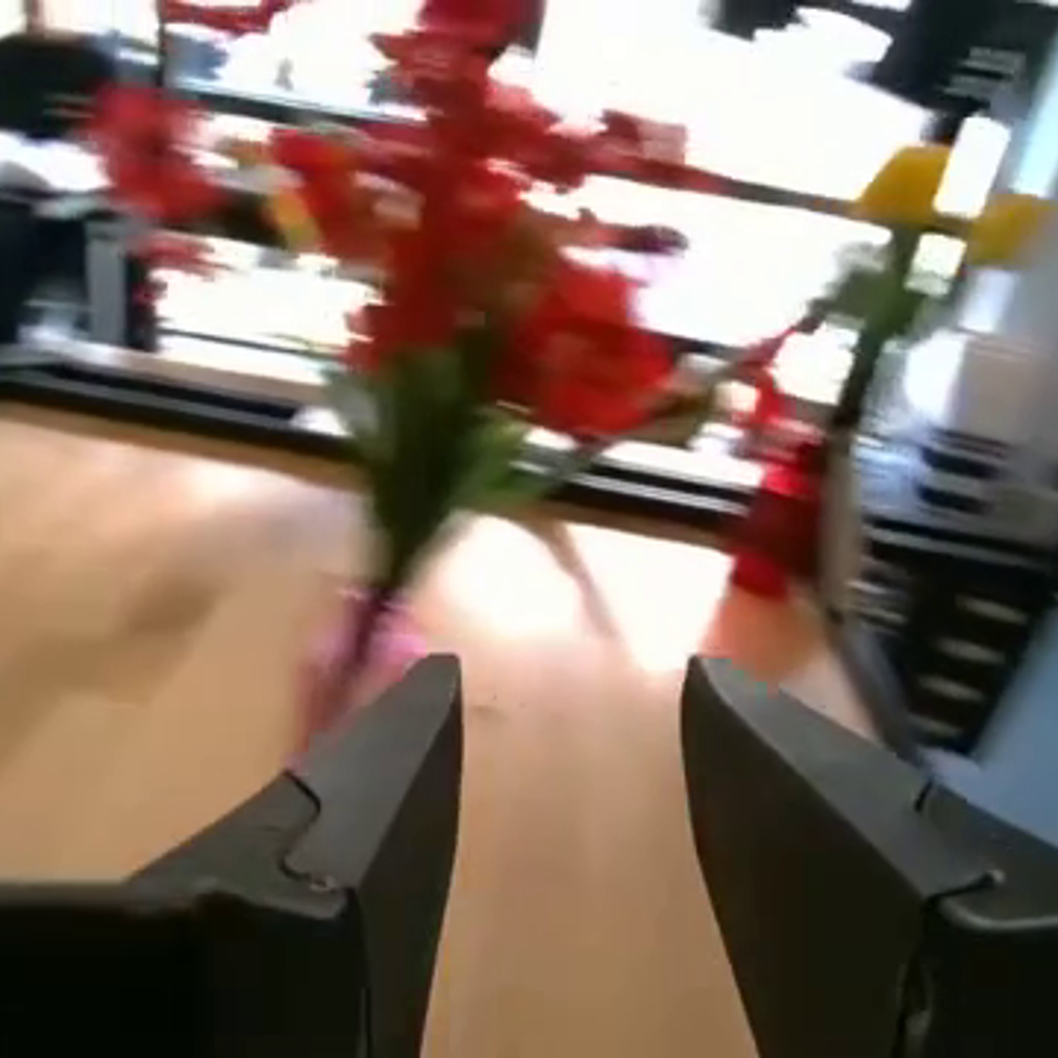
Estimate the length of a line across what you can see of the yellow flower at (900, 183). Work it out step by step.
Physical span ≈ 4.5 cm
Opposite edges: (892, 224), (909, 147)
Span in pixels = √((909 - 892)² + (224 - 147)²) = 79 px
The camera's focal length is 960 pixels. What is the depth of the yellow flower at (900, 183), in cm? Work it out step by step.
Distance = focal length × physical span / span in pixels = 960 × 4.5 / 79 = 54.7 cm
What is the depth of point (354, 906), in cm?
6.0
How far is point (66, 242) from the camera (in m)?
2.412
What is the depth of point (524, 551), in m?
0.738
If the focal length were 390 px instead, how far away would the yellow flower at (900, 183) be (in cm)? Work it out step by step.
Distance = focal length × physical span / span in pixels = 390 × 4.5 / 79 = 22.2 cm
